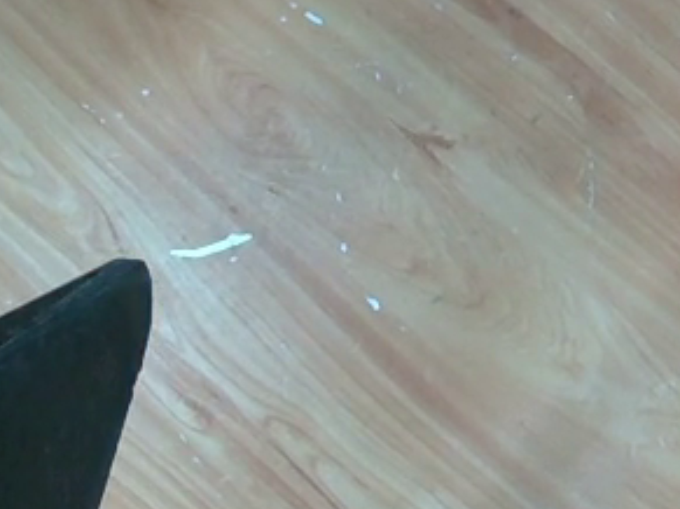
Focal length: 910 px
In three-dimensional space, how far apart are the surface at <78, 164> and the surface at <66, 505> (cm)? A rough figure will do. Somewhere around 29 cm.
Give me the depth of the surface at <78, 164>. [cm] A rough figure will do. The surface at <78, 164> sits about 40 cm away.
Less than 90 cm between the lens and the surface at <449, 26>? (Y/N) Y
Who's farther from the camera here, the surface at <627, 110> or the surface at <66, 505>? The surface at <627, 110> sits farther back.
How much distance separates the camera from the surface at <531, 36> (cm)? A rough figure will do. It's about 38 cm away.
what depth is the surface at <286, 274> at
[cm] A rough figure will do. Around 38 cm.
